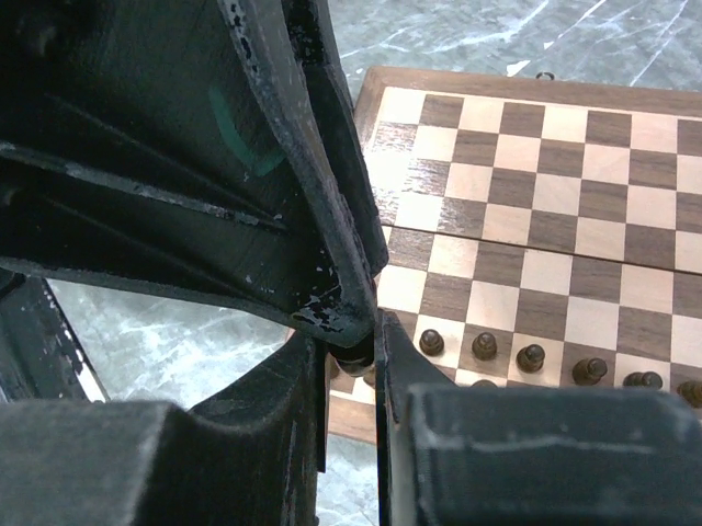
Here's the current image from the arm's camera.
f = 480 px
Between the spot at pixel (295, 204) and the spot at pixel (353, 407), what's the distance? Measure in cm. 23.4
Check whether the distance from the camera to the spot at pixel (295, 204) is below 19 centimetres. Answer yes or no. Yes
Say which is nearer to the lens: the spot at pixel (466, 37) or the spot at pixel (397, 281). spot at pixel (397, 281)
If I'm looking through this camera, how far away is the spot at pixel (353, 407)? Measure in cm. 29.9
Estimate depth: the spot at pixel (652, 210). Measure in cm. 30.5
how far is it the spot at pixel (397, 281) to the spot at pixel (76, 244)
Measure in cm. 24.8
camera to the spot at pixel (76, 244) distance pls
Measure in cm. 8.9
